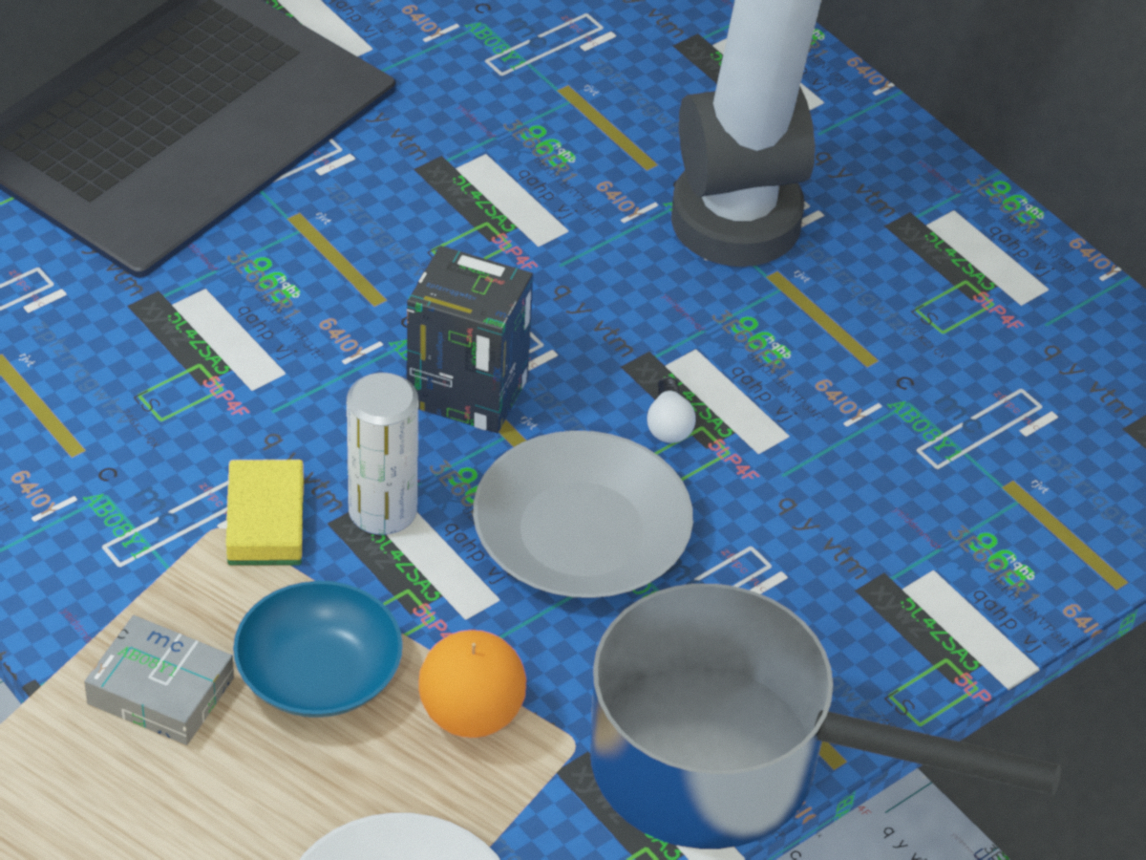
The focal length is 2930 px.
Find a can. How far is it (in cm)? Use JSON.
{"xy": [382, 453], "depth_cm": 220.0}
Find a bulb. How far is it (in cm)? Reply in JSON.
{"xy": [670, 413], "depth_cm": 232.7}
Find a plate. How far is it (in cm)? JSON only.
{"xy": [583, 513], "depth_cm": 229.4}
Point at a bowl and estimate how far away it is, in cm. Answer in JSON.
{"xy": [317, 648], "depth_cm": 219.2}
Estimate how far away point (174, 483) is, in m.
2.301
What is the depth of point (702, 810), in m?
2.054
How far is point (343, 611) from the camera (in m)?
2.202
